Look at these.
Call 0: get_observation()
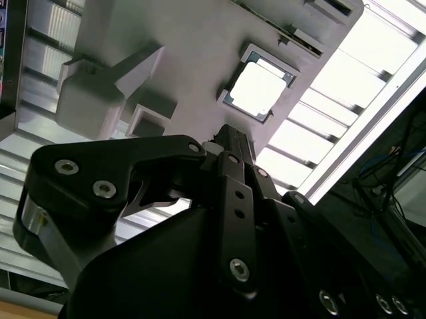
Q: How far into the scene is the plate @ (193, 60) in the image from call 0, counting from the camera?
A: 25.3 centimetres
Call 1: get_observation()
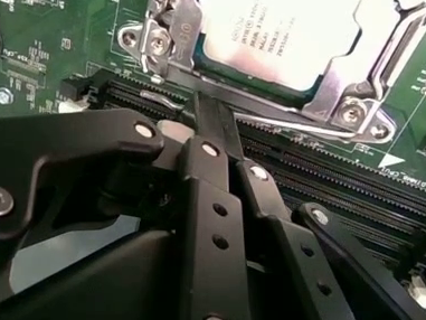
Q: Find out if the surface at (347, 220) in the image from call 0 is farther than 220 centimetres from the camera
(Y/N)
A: N
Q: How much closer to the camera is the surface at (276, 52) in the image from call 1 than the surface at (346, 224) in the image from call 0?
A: 133.5 centimetres
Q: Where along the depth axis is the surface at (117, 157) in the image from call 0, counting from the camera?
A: 8.8 centimetres
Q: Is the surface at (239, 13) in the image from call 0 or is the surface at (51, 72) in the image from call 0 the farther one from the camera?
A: the surface at (51, 72) in the image from call 0
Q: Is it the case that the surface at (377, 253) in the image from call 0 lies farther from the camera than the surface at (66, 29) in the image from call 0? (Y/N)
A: Y
